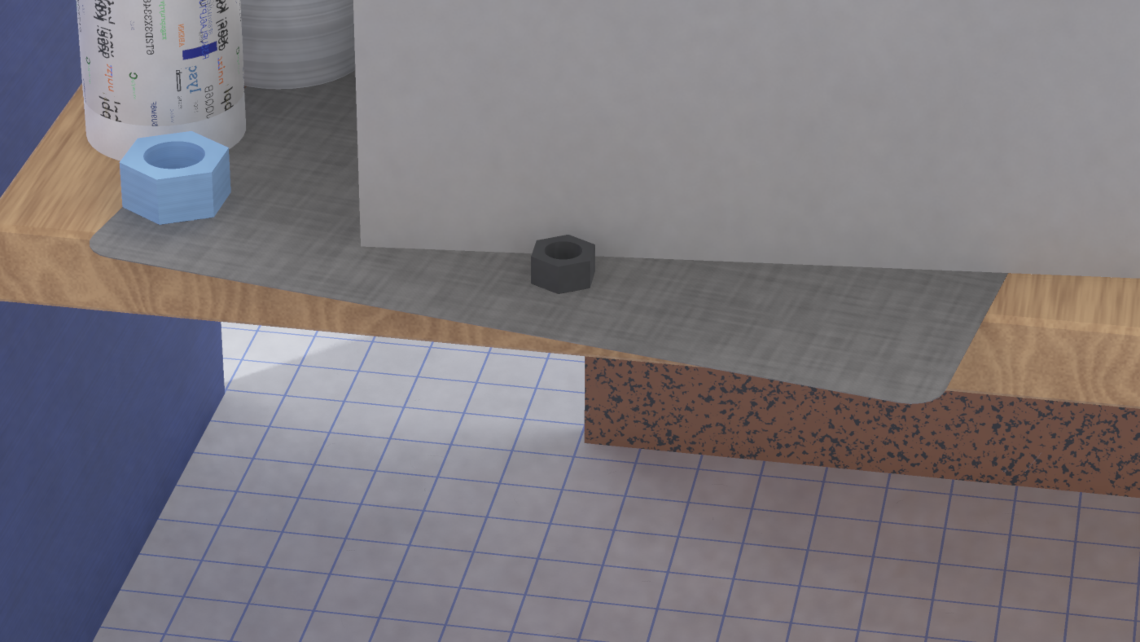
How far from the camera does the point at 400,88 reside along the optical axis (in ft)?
3.69

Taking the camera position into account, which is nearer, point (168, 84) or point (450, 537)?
point (168, 84)

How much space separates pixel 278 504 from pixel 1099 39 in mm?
1484

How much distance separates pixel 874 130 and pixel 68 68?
3.804 ft

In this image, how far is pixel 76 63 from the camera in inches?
87.06

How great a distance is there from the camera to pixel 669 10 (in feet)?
3.62

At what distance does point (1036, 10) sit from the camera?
1.09m

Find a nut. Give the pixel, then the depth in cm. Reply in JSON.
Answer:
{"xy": [175, 178], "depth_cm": 115.9}

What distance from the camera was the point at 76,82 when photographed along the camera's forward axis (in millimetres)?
2216

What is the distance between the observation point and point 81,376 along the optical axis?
228.3 cm

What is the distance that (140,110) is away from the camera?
1.19m

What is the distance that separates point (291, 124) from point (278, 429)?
1387 millimetres

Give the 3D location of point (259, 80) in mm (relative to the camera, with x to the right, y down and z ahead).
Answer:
(-111, -86, 1255)

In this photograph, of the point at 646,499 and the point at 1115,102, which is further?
the point at 646,499

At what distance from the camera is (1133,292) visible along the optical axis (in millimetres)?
1127

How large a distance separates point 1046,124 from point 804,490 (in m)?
1.43

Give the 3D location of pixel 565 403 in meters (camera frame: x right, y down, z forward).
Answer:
(-0.003, 0.062, 2.639)

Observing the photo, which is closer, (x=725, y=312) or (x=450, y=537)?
(x=725, y=312)
